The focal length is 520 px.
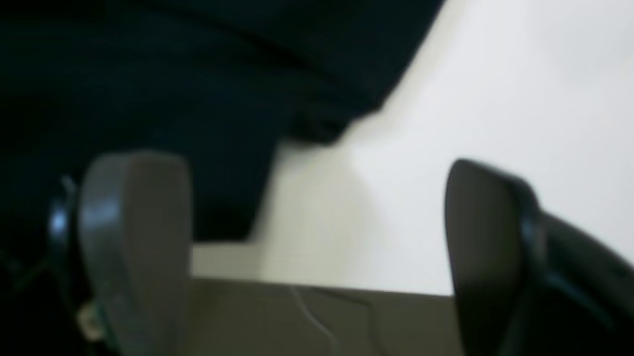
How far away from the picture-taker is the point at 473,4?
19.0 centimetres

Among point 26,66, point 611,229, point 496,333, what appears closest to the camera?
point 496,333

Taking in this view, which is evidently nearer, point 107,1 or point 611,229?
point 107,1

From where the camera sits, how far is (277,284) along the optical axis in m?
0.191

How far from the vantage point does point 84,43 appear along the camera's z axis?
16.3 cm

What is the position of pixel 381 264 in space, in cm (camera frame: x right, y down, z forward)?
(2.5, 3.3, 19.8)

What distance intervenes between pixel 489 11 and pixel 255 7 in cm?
8.4

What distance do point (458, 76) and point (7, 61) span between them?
147mm

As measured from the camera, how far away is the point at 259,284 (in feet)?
0.625

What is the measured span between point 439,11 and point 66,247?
0.153 meters

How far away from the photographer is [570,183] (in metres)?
0.211

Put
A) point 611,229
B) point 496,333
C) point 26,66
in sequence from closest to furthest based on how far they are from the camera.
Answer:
1. point 496,333
2. point 26,66
3. point 611,229

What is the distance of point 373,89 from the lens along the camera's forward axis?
18.0 cm

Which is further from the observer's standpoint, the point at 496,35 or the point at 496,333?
the point at 496,35

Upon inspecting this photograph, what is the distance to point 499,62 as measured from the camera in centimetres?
19.6

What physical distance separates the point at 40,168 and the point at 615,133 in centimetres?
21.2

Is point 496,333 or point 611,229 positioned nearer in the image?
point 496,333

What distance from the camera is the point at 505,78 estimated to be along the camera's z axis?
0.649 feet

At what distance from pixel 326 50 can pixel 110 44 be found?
0.221 ft

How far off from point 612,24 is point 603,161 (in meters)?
0.052

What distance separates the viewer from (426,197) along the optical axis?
0.651 feet

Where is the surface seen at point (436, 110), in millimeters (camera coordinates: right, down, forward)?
(44, -24, 194)

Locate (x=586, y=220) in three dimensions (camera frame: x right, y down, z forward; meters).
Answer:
(0.112, 0.018, 0.216)
